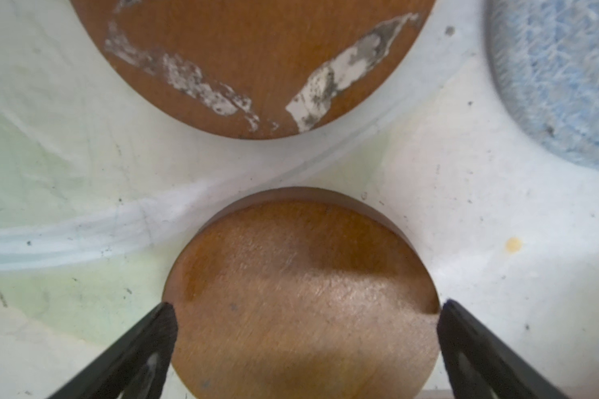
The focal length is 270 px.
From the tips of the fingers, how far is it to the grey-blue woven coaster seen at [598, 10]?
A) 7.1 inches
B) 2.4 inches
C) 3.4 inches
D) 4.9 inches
D)
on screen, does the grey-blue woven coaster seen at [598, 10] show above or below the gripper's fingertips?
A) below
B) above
B)
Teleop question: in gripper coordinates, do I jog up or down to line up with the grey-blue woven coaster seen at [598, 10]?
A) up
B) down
A)
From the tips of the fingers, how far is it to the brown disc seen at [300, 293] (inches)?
0.4 inches.
